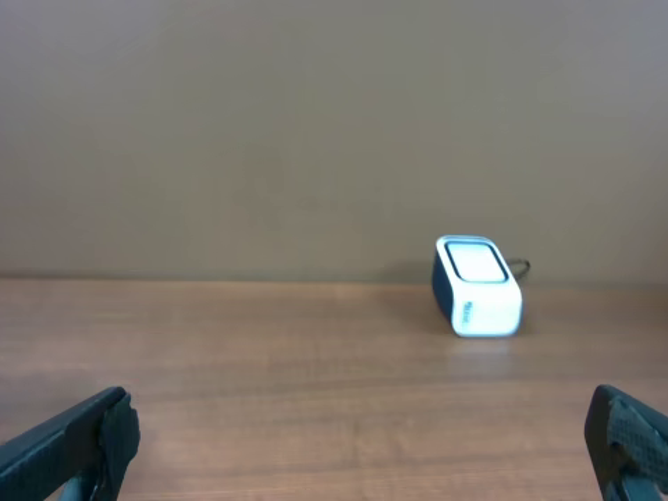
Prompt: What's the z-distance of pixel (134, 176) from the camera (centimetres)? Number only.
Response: 58.2

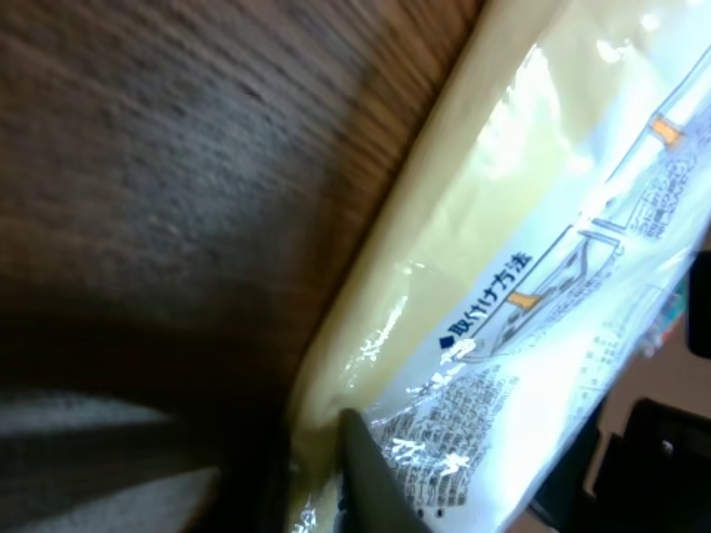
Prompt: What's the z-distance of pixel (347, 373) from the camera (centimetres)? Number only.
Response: 8.7

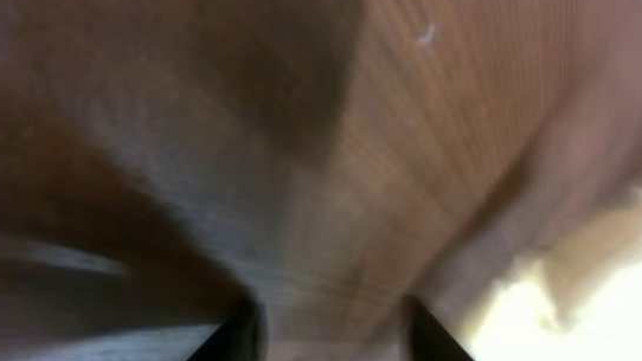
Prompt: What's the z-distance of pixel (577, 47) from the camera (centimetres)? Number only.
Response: 13.2

